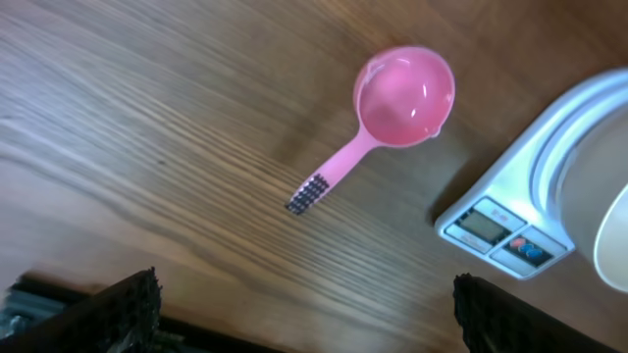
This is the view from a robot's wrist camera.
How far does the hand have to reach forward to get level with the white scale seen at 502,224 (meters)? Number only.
0.192
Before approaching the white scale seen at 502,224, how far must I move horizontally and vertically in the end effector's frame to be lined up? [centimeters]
right by 18.8; down by 10.8
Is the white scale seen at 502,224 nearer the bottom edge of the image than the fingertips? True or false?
False
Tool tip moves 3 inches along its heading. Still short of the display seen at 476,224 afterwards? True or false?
True
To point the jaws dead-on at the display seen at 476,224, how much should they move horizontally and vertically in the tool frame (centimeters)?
right by 16.0; down by 10.7
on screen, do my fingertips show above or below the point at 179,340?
Above
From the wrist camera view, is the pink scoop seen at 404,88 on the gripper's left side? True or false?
False
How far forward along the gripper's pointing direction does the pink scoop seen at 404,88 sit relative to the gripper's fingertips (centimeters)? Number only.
19.2
